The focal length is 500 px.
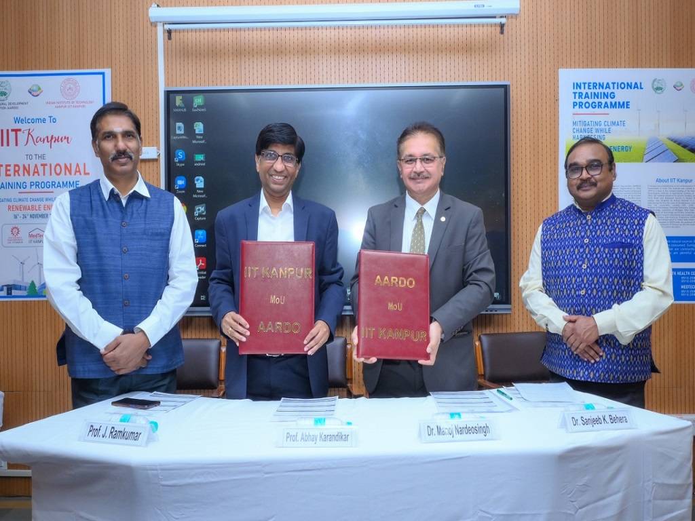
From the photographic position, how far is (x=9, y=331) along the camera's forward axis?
3340 mm

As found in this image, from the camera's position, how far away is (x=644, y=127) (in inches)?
127

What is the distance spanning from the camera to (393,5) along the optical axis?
2.98 m

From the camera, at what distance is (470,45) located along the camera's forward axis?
3225mm

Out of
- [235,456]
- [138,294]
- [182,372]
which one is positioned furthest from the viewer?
[182,372]

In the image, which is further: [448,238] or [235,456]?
[448,238]

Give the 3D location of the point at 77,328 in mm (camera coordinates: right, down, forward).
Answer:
(-937, 236, 1734)

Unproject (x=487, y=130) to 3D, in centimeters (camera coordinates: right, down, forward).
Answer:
(88, -81, 313)

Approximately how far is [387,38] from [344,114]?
0.59 m

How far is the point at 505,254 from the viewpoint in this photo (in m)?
3.15

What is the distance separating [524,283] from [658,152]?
180cm

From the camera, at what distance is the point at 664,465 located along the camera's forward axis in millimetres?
1341

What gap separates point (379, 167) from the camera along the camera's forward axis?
316cm

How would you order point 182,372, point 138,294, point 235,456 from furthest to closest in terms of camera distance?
point 182,372 > point 138,294 > point 235,456

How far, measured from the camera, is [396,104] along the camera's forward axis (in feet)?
10.3

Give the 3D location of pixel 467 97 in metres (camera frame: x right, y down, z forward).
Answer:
(0.75, -1.02, 3.12)

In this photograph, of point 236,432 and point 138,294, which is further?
point 138,294

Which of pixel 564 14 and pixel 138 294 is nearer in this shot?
pixel 138 294

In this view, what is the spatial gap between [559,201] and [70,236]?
2.81 m

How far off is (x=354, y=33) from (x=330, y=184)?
990 mm

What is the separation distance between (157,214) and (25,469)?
2520 mm

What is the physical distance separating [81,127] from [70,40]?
58 centimetres

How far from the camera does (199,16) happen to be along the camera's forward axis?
3070mm
